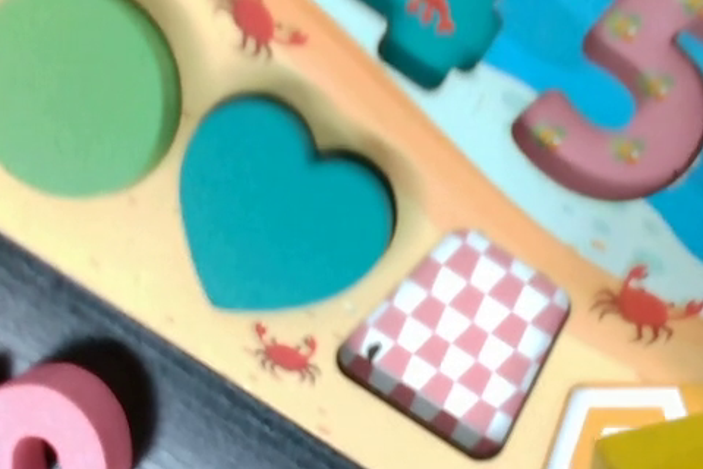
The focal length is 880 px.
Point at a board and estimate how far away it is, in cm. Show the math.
Position in the image: (114, 236)
Edges: (281, 413), (461, 135)
Size in pixels = √((461 − 281)² + (413 − 135)²) = 331 px
True size ≈ 6.1 cm
Depth = focal length × true size ÷ size in pixels = 880 × 6.1 ÷ 331 = 16.2 cm
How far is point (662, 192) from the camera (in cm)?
14.7
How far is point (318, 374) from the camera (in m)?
0.163
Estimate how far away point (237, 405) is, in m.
0.172
